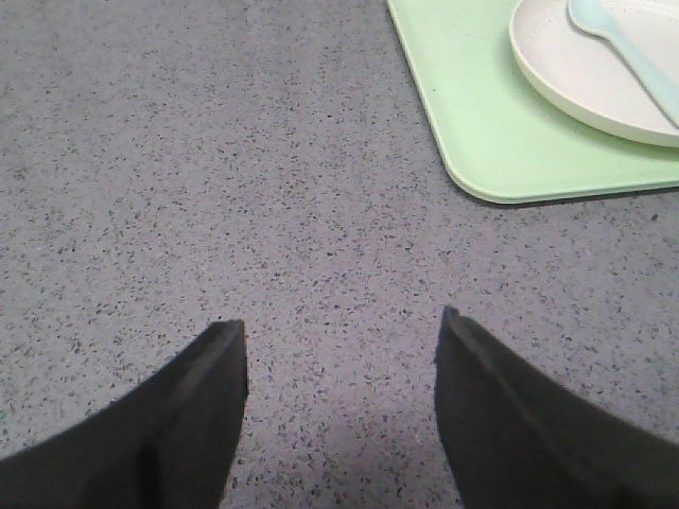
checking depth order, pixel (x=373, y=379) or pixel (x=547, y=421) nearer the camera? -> Pixel (x=547, y=421).
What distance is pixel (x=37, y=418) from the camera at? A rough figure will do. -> About 9 inches.
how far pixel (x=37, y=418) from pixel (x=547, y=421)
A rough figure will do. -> About 9 inches.
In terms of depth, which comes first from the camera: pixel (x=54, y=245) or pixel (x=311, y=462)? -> Pixel (x=311, y=462).
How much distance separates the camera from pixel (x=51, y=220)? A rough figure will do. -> About 12 inches.
